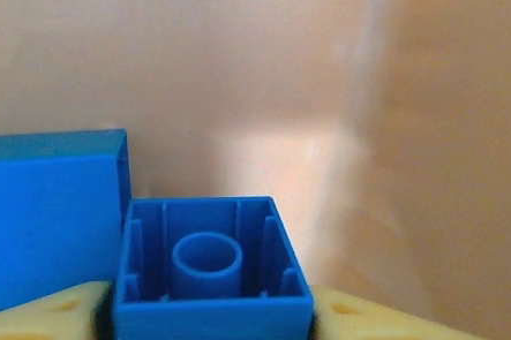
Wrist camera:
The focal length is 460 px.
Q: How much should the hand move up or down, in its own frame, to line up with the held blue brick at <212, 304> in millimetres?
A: up: 16 millimeters
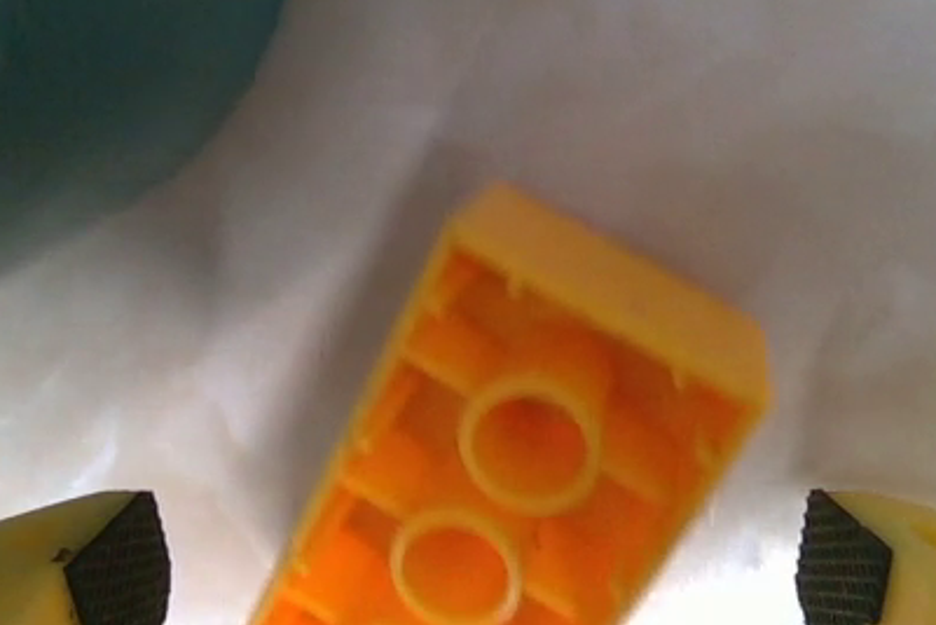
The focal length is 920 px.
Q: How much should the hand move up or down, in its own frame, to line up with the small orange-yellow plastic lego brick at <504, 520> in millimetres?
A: up: 7 millimeters
